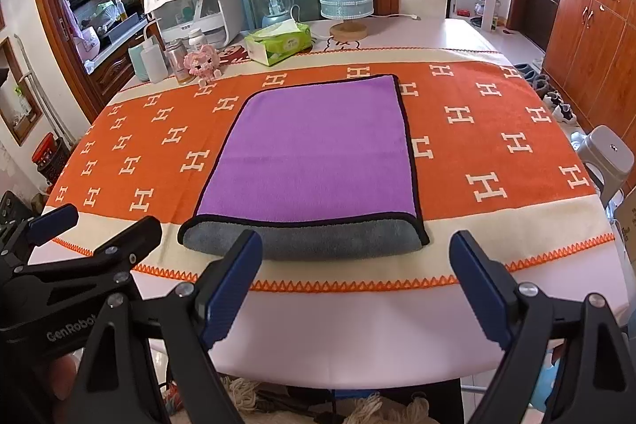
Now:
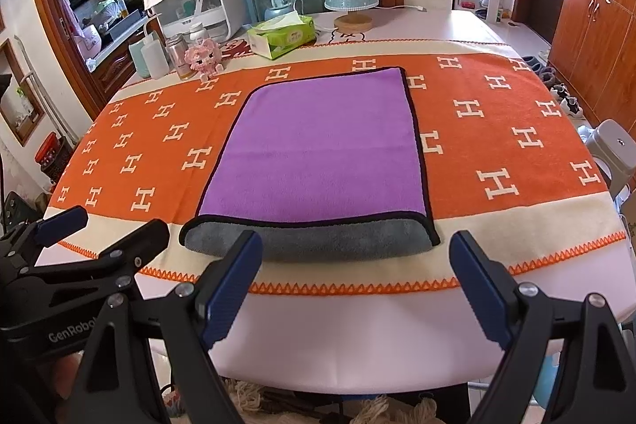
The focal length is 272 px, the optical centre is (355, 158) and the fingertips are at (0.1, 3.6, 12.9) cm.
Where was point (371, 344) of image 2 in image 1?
[367, 341]
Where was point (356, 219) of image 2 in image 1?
[349, 220]
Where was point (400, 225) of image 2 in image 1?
[391, 226]
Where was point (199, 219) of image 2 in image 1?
[197, 218]
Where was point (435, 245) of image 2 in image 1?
[424, 244]
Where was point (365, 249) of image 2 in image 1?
[356, 248]
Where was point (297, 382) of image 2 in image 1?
[295, 378]
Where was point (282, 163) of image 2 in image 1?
[277, 167]
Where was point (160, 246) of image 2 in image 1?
[154, 242]
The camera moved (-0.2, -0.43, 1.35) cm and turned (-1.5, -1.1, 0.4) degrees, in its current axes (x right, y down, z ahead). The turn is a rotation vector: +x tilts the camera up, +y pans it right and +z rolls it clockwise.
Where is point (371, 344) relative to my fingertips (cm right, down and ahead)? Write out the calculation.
In image 1: (367, 341)
Lens distortion: too large to triangulate
Depth ≈ 21.3 cm
Right of the camera ≈ 1.5 cm
Down from the camera ≈ 17.5 cm
Offset = (right, down, depth) - fingertips = (1.5, 17.5, 21.3) - (0.1, 3.6, 12.9) = (1.4, 13.9, 8.4) cm
Between the fingers? no
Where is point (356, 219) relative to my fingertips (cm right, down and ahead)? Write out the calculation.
In image 1: (349, 220)
Lens distortion: small
With the camera's turn undone = (349, 220) rotated by (1.5, 1.1, -0.4) degrees = (355, 213)
Parallax in y = 213 - 219 = -6 px, too small to triangulate
Depth ≈ 28.7 cm
Right of the camera = (x - centre x) · depth / focal length = (356 - 355) · 28.7 / 272 = 0.1 cm
Down from the camera = (y - centre y) · depth / focal length = (219 - 158) · 28.7 / 272 = 6.4 cm
Offset = (right, down, depth) - fingertips = (0.1, 6.4, 28.7) - (0.1, 3.6, 12.9) = (0.0, 2.8, 15.8) cm
Between the fingers? no
